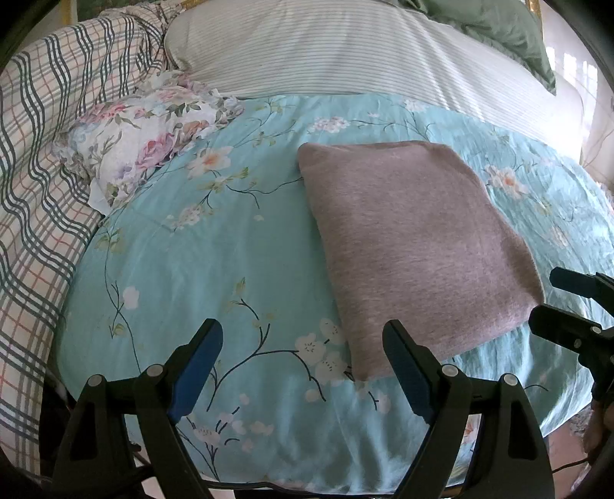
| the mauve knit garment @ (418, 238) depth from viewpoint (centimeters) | 19 |
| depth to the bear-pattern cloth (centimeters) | Not in frame |
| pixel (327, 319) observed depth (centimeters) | 19 |
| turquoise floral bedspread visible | Yes |
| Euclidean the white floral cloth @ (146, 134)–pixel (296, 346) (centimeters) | 48 |
